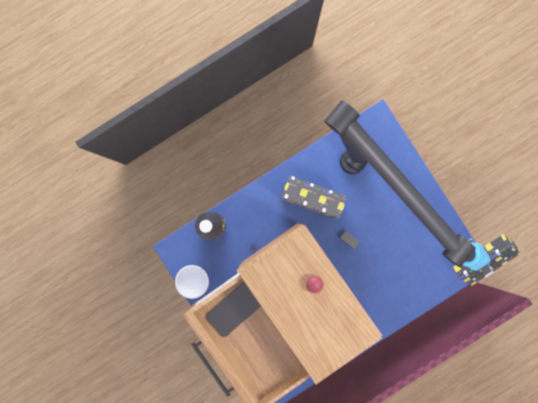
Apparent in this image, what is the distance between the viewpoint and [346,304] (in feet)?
7.064

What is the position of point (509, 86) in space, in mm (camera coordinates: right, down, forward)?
(894, -429, 3280)

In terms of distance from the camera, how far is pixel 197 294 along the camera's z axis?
100.76 inches

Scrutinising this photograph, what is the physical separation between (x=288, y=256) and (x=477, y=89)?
144.6cm

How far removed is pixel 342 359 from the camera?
215.0cm

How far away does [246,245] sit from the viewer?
8.467 ft

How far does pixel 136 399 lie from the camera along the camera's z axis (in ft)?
10.691

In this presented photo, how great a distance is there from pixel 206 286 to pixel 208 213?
27.0 cm

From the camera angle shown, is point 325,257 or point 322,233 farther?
point 322,233

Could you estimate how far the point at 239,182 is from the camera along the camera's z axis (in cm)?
327.4

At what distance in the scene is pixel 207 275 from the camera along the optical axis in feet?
8.347

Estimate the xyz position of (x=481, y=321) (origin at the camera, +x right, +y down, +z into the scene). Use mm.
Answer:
(600, 339, 2497)

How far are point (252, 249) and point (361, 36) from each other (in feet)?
3.619

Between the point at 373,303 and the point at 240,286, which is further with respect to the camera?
the point at 373,303

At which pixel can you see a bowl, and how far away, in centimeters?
(192, 281), 257.5 centimeters

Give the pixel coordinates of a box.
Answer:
(497,259)

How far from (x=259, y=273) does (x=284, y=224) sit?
0.446 m

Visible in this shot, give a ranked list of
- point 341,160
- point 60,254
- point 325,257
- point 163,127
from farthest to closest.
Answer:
point 60,254 > point 163,127 > point 341,160 > point 325,257

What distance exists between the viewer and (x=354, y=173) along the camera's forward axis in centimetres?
255.2
